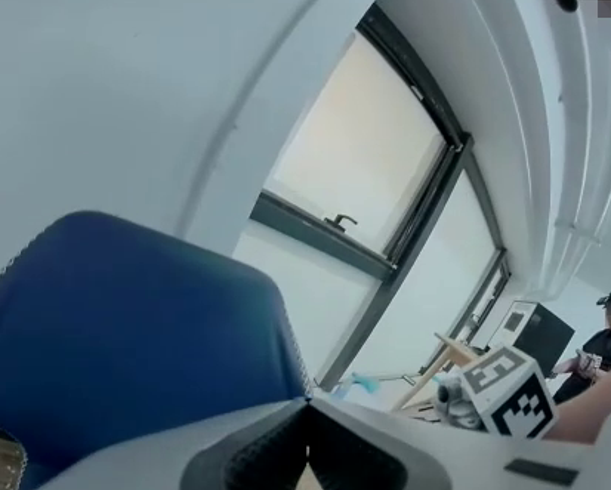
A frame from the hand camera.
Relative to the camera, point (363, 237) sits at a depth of 1.05 metres.
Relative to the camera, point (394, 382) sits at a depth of 1.47 metres.
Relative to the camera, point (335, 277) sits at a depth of 1.00 metres.
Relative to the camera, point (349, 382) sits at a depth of 1.25 metres.
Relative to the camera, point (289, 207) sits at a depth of 0.79 metres.
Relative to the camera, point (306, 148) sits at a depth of 0.81 metres.
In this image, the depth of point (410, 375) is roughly 1.71 metres.
